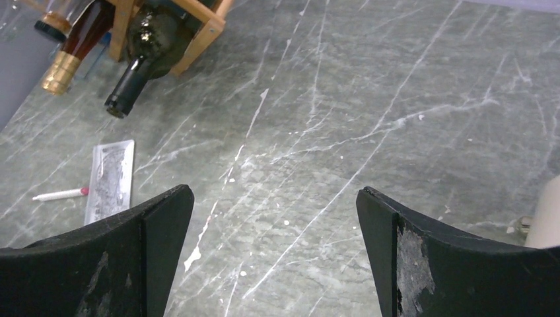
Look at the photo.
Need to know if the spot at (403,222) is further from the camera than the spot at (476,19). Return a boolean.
False
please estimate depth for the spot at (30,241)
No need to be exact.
48 cm.
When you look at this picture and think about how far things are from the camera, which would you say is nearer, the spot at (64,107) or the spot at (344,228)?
The spot at (344,228).
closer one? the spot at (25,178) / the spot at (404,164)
The spot at (404,164).
